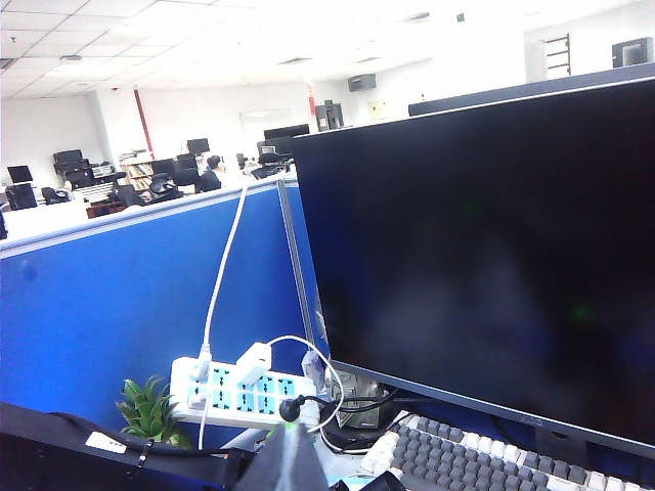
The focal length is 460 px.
The side offset from the fingertips to the monitor seen at column 485, row 266 works out to 0.17 m right.
Looking down the gripper's axis, the fingertips are behind the monitor seen at column 485, row 266 by 0.36 m.
